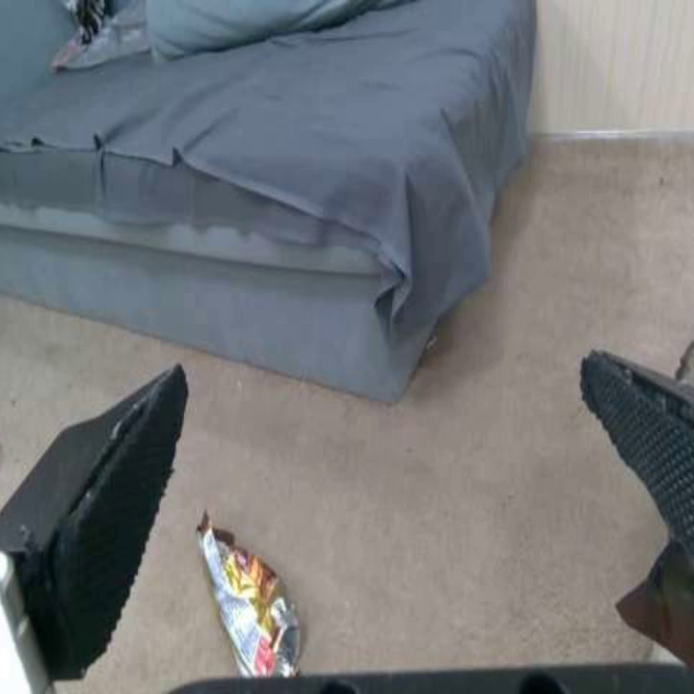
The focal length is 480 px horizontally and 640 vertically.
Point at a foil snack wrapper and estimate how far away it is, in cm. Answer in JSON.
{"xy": [250, 602], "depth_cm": 53.8}
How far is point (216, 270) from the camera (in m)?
0.71
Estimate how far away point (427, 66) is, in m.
0.68
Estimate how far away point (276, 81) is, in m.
0.76
